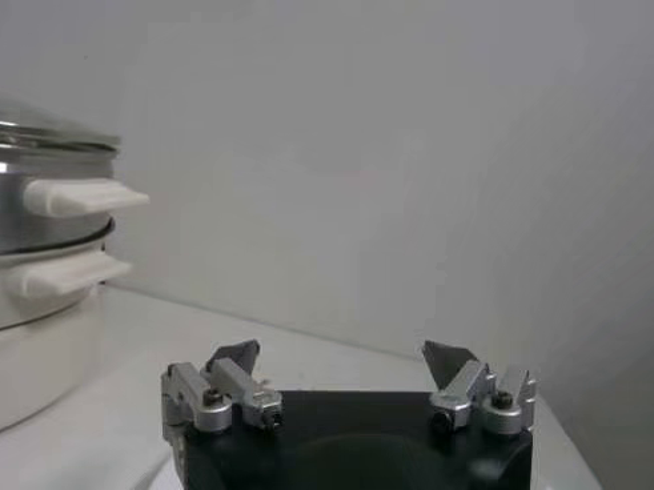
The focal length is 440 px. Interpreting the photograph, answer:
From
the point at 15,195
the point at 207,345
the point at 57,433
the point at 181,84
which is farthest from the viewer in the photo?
the point at 181,84

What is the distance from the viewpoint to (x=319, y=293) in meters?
0.61

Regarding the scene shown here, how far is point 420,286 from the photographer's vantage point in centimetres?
58.1

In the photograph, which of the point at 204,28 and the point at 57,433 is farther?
the point at 204,28

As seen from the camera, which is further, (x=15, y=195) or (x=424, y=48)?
(x=424, y=48)

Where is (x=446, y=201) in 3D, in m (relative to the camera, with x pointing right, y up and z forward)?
(0.152, 0.055, 0.556)

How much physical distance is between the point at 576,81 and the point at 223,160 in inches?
17.69

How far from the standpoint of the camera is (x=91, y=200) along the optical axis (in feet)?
0.99

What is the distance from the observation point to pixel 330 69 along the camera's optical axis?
0.56m

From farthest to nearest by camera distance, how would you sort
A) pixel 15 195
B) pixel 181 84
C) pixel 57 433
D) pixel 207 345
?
pixel 181 84, pixel 207 345, pixel 57 433, pixel 15 195

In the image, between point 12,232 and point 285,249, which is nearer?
point 12,232

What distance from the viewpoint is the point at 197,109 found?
1.959 feet

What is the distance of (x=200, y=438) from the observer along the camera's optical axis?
138mm

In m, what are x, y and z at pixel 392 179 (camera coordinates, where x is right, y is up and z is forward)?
(0.084, 0.085, 0.564)

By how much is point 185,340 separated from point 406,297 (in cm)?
28.9

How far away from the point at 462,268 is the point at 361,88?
0.26 meters

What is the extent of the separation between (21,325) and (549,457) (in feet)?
1.58

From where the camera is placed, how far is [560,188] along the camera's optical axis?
1.738ft

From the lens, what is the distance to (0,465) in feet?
0.98

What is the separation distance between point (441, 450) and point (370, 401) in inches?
1.34

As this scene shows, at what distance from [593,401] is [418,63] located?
0.49 meters

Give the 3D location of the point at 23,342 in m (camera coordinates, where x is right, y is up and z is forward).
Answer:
(-0.222, -0.071, 0.313)

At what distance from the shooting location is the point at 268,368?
1.644 ft
